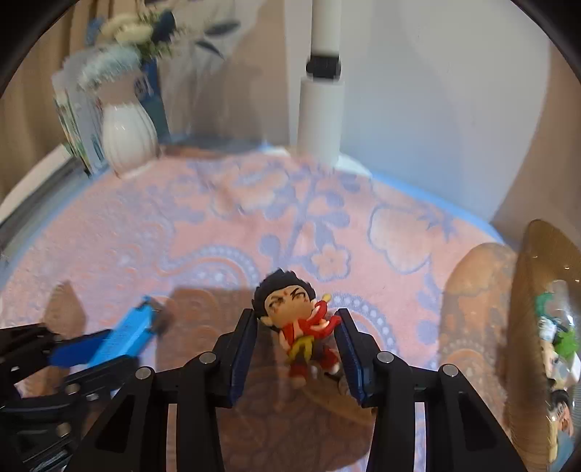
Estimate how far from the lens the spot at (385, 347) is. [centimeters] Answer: 12.1
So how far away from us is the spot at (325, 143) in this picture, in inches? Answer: 8.4
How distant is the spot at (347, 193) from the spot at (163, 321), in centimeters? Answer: 18.2
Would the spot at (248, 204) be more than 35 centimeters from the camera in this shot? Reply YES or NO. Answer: NO
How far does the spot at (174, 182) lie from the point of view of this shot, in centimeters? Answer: 23.3
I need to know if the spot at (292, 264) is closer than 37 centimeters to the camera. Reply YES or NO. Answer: YES
